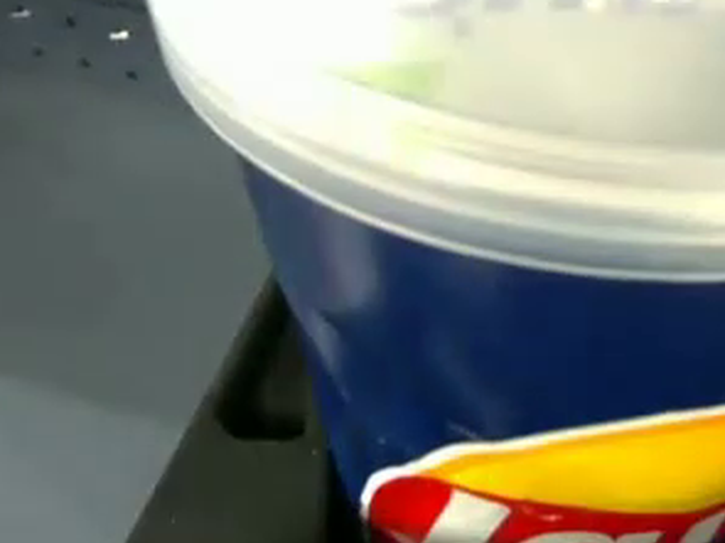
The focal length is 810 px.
Q1. Which would the camera see as farther away: the spot at pixel (114, 527) or the spot at pixel (153, 173)? Tell me briefly.
A1. The spot at pixel (153, 173), by depth.

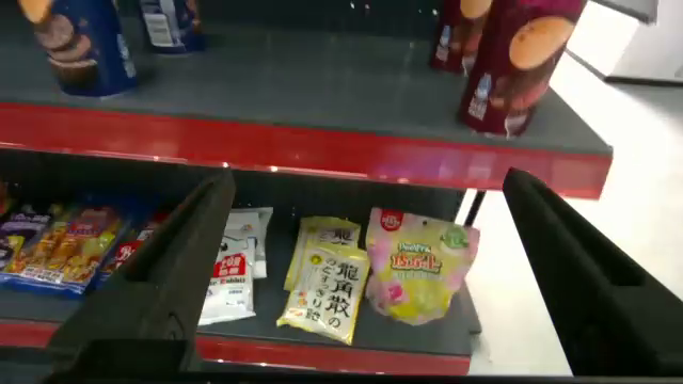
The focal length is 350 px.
Q2. Which would the camera see as farther away: the spot at pixel (466, 150) or the spot at pixel (206, 339)? Tell me briefly.
A2. The spot at pixel (206, 339), by depth.

